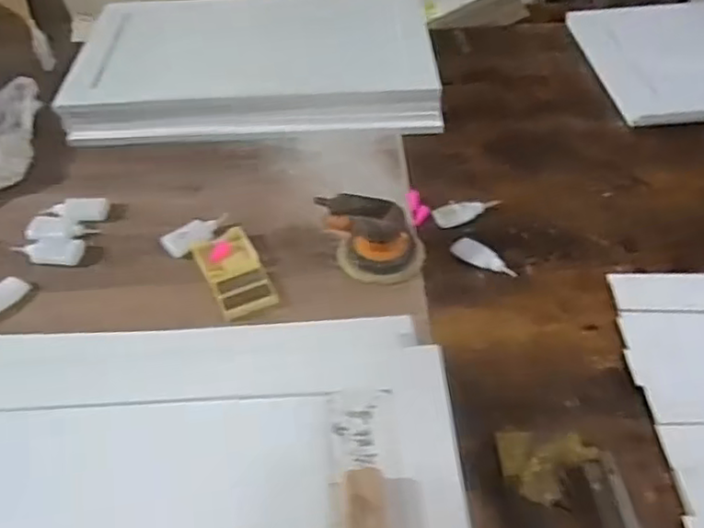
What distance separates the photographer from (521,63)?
124.4 cm

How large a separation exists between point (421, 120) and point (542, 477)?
64.9 centimetres

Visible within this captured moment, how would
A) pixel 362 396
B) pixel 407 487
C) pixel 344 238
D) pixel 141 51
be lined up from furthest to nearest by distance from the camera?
1. pixel 141 51
2. pixel 344 238
3. pixel 362 396
4. pixel 407 487

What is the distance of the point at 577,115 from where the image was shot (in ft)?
3.865

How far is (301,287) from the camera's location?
86.9cm

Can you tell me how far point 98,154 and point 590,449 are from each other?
34.82 inches

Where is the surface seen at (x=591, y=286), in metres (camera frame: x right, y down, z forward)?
(0.313, 0.029, 0.834)

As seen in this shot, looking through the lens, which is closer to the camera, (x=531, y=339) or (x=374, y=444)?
(x=374, y=444)

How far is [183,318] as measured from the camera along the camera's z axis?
2.709 feet

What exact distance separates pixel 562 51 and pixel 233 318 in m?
0.884

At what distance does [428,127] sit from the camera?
1.098 m

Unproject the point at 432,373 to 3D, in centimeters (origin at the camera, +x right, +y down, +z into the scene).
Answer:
(7.8, 10.5, 61.6)

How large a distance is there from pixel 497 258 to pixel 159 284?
1.547 ft

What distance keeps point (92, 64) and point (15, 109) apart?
16.1 centimetres

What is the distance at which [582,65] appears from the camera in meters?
1.294

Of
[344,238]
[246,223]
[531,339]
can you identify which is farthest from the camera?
[246,223]

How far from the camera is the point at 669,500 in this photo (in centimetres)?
64.6

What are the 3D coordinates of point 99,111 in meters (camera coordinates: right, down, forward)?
(-0.438, -0.265, 1.109)

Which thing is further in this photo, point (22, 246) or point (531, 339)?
point (22, 246)

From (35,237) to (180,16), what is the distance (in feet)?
1.934

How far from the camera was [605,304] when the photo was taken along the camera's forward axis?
817 millimetres

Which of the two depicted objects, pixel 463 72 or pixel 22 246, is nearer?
pixel 22 246

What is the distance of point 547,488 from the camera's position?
0.638 meters
